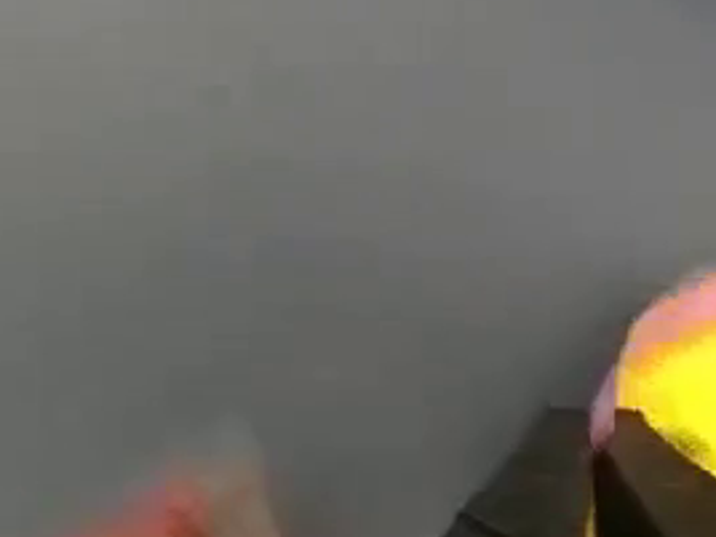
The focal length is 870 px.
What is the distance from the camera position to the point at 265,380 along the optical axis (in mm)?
98

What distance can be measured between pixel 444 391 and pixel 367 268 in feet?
0.055

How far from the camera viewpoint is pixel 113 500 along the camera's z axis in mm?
97

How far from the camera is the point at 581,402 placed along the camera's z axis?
0.336 feet

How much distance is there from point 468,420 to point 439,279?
1.7cm

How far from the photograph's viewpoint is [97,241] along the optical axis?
0.313 feet

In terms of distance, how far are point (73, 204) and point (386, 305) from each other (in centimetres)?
3.4

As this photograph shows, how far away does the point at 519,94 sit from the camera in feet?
0.328

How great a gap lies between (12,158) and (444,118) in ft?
0.146

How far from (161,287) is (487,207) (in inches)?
1.44

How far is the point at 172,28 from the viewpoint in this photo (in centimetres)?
9.5

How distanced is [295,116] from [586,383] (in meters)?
0.046

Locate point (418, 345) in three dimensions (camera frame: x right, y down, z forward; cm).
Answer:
(0.7, 0.9, 10.0)

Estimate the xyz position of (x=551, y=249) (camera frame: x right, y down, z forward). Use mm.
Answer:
(23, -2, 101)

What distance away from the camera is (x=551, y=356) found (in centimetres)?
10.2

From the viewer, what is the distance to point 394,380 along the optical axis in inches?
3.93

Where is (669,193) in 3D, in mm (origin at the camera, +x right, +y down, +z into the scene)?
(38, -9, 103)

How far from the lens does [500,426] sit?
0.333ft
